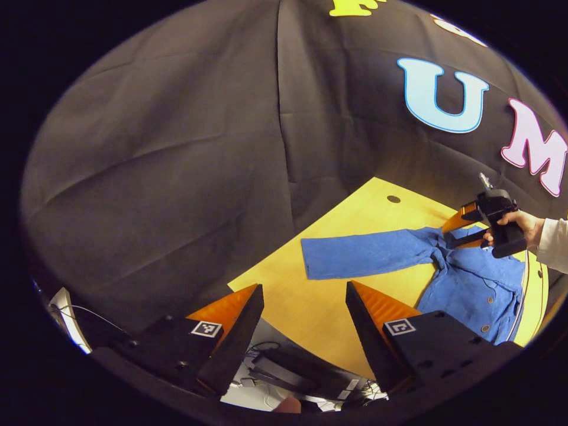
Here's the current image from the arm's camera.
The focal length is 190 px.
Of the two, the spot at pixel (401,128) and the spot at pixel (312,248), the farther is the spot at pixel (401,128).
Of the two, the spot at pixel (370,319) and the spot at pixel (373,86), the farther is the spot at pixel (373,86).
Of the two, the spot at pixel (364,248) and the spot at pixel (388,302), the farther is the spot at pixel (364,248).
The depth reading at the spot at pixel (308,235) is 488 millimetres.
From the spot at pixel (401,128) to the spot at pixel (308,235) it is 557 millimetres.
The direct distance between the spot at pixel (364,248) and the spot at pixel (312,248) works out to 132 millimetres.
